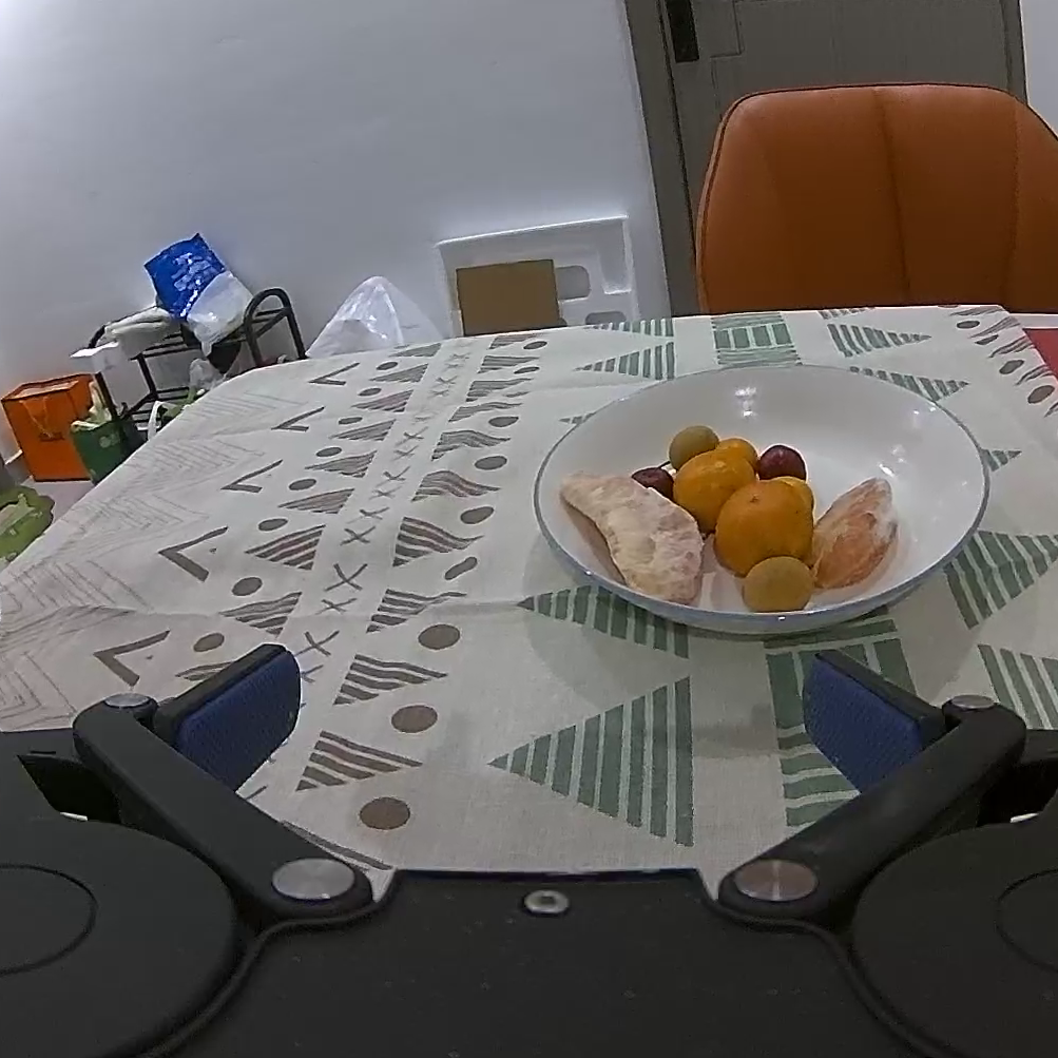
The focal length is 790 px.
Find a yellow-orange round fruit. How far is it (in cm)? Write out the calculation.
Pixel: (762, 522)
Endpoints: (715, 538), (810, 514)
Span in pixels = sqrt((810 - 715)**2 + (538 - 514)**2) = 98 px
Physical span ~ 4.1 cm
Distance from the camera = focal length * physical span / span in pixels = 790 * 4.1 / 98 = 33.1 cm
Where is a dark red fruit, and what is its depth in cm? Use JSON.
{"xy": [778, 460], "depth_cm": 37.0}
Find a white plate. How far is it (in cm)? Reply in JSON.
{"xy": [854, 427], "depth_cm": 39.0}
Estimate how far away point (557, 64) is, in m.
1.609
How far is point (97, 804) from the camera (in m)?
0.076
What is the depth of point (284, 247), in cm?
196.4
